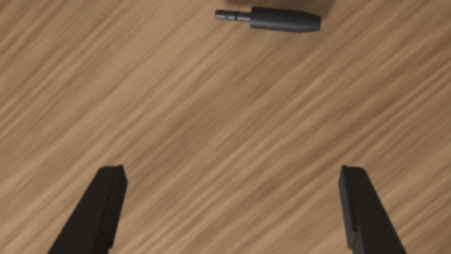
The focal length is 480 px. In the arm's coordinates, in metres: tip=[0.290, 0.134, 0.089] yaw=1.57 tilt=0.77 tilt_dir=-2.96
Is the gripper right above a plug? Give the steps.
Plug: at (275, 20)
Where the gripper would land if lowered vertically: (267, 150)
Error right in the image: about 0.004 m
Error up in the image: about 0.048 m
Image right, in the arm's axes = (cos(yaw), sin(yaw)) = (cos(1.57), sin(1.57)) = (0.001, 1.000)
Image up, in the arm's axes = (-sin(yaw), cos(yaw)) = (-1.000, 0.001)
Move = error right * image right + error up * image up = 0.004 * (0.001, 1.000) + 0.048 * (-1.000, 0.001) = (-0.048, 0.004) m
Goal = tip + move = (0.290, 0.134) + (-0.048, 0.004) = (0.242, 0.138) m
Length of the move = sqrt((-0.048)^2 + 0.004^2) = 0.048 m
Lined up (within 0.02 m)? 0.048 >= 0.02, so no
